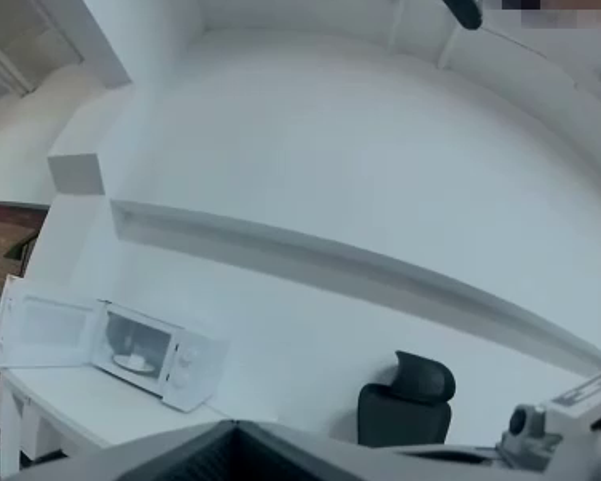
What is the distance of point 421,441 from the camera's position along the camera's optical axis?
734 millimetres

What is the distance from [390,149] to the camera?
3.874ft

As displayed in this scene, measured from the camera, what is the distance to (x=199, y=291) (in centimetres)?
98.9

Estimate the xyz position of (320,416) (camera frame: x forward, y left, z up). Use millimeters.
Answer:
(836, -117, -707)

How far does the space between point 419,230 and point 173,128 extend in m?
1.269

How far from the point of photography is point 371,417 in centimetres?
71.0

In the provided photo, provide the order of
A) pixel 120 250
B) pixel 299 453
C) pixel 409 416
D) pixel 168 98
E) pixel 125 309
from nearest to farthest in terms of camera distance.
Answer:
pixel 299 453 → pixel 125 309 → pixel 409 416 → pixel 120 250 → pixel 168 98

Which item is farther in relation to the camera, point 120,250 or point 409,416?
point 120,250

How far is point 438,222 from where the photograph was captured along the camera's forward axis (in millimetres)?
1050

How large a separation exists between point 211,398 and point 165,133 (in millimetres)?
1317

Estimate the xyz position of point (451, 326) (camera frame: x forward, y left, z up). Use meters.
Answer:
(1.048, -0.727, -0.362)

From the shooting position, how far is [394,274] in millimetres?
1099

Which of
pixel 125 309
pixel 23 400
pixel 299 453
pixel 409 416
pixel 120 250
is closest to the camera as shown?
pixel 299 453

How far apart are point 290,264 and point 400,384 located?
661 mm

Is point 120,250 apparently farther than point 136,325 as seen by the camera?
Yes

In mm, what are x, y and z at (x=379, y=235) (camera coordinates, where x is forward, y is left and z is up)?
(992, -315, 25)

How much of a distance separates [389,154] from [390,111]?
327 mm

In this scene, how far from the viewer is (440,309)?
3.523 feet

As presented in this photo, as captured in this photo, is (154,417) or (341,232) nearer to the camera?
(154,417)

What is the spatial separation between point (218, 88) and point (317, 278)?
1.195 metres

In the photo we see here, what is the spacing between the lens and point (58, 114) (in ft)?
4.357

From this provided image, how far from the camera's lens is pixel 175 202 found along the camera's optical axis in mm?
977

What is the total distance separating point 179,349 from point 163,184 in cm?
77.1
